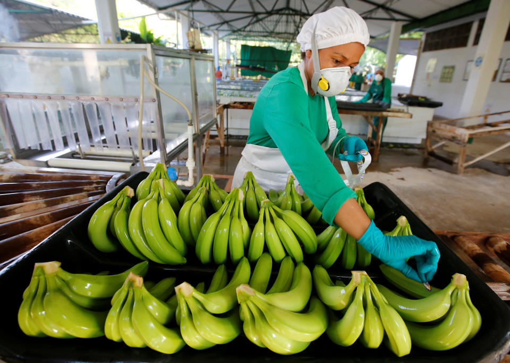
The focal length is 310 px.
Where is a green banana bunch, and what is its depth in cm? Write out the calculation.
Position in the image: (67, 301)
Edge pixels: (17, 315), (146, 271)
Size in pixels = √((146 − 17)² + (315 − 271)²) = 136 px
Real size ≈ 25.5 cm
Depth = focal length × real size / size in pixels = 310 × 25.5 / 136 = 58.1 cm
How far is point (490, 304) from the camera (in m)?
0.64
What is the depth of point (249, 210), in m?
0.90
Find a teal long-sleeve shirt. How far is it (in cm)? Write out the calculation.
Position in the image: (301, 138)
Edge pixels: (271, 77), (337, 210)
Size in pixels = √((337 − 271)² + (210 − 77)²) = 148 px
Real size ≈ 40.3 cm
Depth = focal length × real size / size in pixels = 310 × 40.3 / 148 = 84.4 cm
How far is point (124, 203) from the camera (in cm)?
80.1
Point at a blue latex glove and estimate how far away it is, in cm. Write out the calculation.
Position in the image: (402, 252)
Edge pixels: (362, 236), (436, 266)
Size in pixels = √((436 − 362)² + (266 − 236)²) = 80 px
Real size ≈ 18.1 cm
Depth = focal length × real size / size in pixels = 310 × 18.1 / 80 = 70.1 cm
